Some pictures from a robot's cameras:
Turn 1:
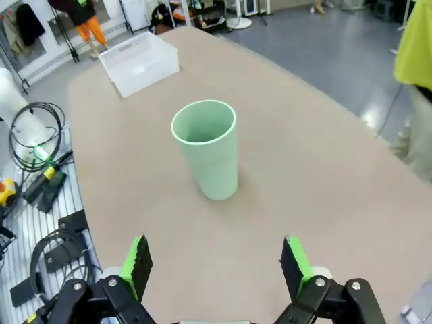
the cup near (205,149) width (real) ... 7.7 cm.
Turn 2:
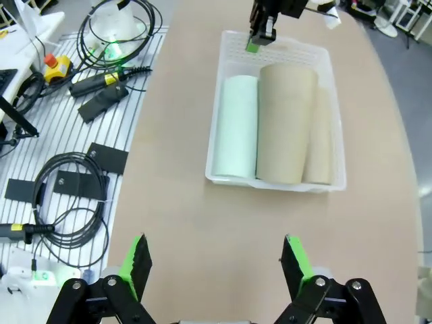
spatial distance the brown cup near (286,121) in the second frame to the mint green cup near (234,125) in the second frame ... 7.9 cm.
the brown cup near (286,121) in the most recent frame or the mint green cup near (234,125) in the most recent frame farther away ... The mint green cup.
